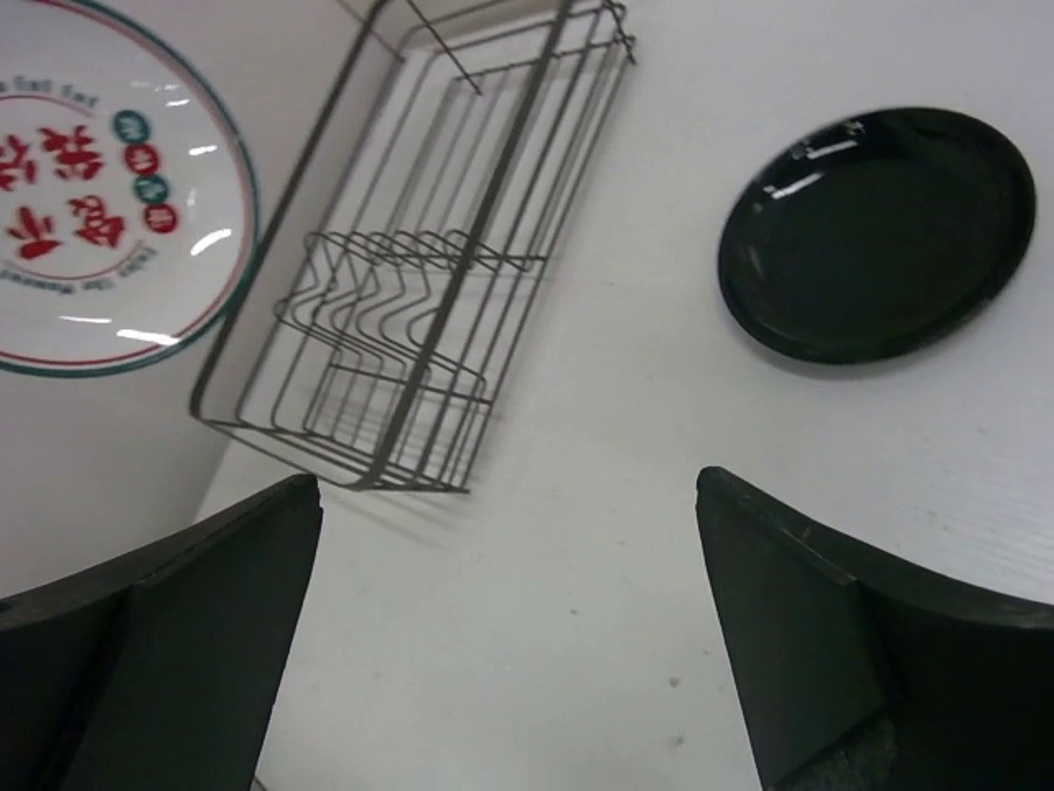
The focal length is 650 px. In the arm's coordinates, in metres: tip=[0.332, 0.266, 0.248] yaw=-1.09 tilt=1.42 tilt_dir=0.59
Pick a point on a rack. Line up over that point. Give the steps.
Rack: pixel (371, 383)
Where the gripper would land: (791, 627)
Gap right in the image ≈ -0.307 m
Gap up in the image ≈ 0.235 m
Image right, in the arm's axes = (cos(yaw), sin(yaw)) = (cos(-1.09), sin(-1.09)) = (0.462, -0.887)
Image up, in the arm's axes = (-sin(yaw), cos(yaw)) = (0.887, 0.462)
Move = gap right · image right + gap up · image up = -0.307 · (0.462, -0.887) + 0.235 · (0.887, 0.462) = (0.067, 0.381) m
Goal = tip + move = (0.332, 0.266) + (0.067, 0.381) = (0.399, 0.647) m
Distance to move = √(0.067² + 0.381²) = 0.387 m
Lined up before the move (within 0.02 m)? 0.387 ≥ 0.02, so no
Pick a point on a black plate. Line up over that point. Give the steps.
Black plate: pixel (883, 229)
Where the gripper would land: (791, 627)
Gap right in the image ≈ 0.091 m
Gap up in the image ≈ 0.188 m
Image right, in the arm's axes = (cos(yaw), sin(yaw)) = (cos(-1.09), sin(-1.09)) = (0.462, -0.887)
Image up, in the arm's axes = (-sin(yaw), cos(yaw)) = (0.887, 0.462)
Move = gap right · image right + gap up · image up = 0.091 · (0.462, -0.887) + 0.188 · (0.887, 0.462) = (0.209, 0.006) m
Goal = tip + move = (0.332, 0.266) + (0.209, 0.006) = (0.541, 0.272) m
Distance to move = √(0.209² + 0.006²) = 0.209 m
Lined up before the move (within 0.02 m)? 0.209 ≥ 0.02, so no
